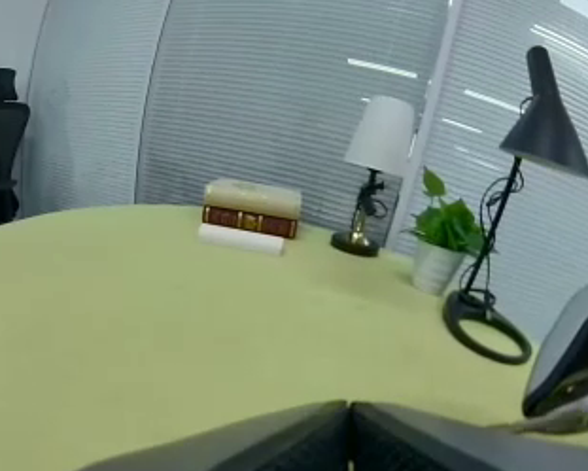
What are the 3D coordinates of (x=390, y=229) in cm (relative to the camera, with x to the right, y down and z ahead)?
(33.2, -2.3, 94.7)

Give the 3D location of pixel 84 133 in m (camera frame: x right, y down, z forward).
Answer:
(-1.090, -0.533, 1.311)

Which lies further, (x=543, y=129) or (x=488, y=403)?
(x=543, y=129)

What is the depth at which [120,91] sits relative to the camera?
1191mm

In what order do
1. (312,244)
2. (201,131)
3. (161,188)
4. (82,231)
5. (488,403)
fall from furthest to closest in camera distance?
(161,188) → (201,131) → (312,244) → (82,231) → (488,403)

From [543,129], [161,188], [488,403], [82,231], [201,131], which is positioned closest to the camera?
[488,403]

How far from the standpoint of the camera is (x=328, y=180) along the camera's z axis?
97.9 cm

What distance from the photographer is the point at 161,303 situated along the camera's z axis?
13.05 inches

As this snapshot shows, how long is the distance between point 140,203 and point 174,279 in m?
1.03

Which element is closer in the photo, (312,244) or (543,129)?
(543,129)

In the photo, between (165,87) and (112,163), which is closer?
(165,87)

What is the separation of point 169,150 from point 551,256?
61.07 inches

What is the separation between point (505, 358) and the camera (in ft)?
1.00

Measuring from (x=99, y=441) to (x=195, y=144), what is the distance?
3.648ft

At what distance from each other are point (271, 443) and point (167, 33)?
1.47 m

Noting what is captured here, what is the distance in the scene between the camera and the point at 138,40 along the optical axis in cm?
111.7

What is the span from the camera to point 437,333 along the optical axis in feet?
1.21

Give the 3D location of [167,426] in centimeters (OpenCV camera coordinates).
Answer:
(-9.6, 13.5, 17.6)

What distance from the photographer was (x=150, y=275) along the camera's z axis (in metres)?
0.39

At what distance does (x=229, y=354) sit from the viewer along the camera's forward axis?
10.49 inches

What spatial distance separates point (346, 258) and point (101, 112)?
1395 millimetres

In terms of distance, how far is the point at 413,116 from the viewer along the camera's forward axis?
2.059 feet

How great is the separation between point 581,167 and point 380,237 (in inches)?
28.58
